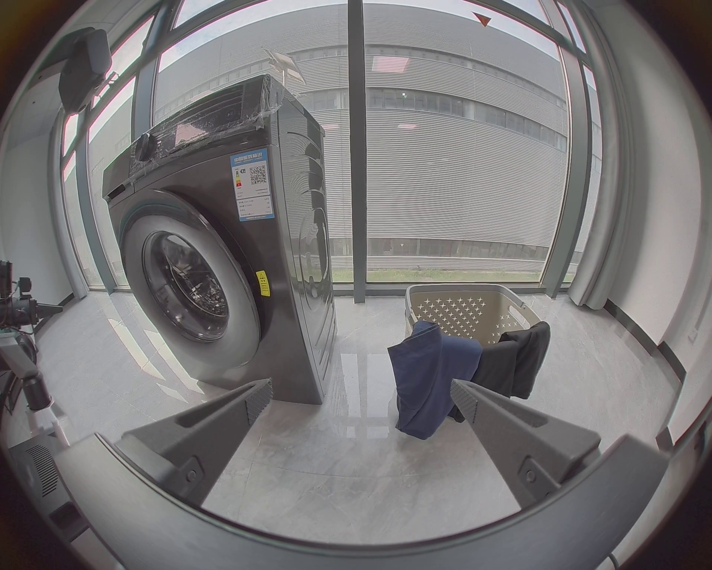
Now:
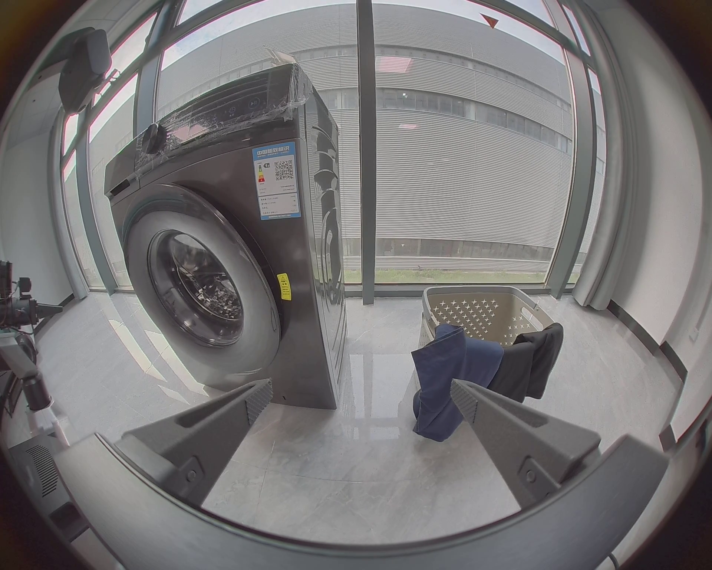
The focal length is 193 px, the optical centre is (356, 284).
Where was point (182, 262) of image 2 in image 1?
[175, 262]
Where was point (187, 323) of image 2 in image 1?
[178, 318]
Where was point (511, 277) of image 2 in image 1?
[510, 277]
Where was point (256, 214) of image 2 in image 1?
[235, 216]
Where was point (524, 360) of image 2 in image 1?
[507, 359]
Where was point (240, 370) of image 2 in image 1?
[230, 365]
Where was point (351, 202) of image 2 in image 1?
[342, 202]
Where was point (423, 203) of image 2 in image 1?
[414, 202]
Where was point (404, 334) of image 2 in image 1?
[393, 332]
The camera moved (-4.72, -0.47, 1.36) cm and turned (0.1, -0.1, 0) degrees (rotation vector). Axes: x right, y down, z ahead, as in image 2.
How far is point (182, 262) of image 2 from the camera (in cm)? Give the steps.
In image 1: (175, 262)
Lens distortion: too large to triangulate
Depth by eye ≈ 39.1 cm
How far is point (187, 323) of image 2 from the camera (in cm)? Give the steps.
In image 1: (178, 318)
Lens distortion: too large to triangulate
Depth by eye ≈ 42.2 cm
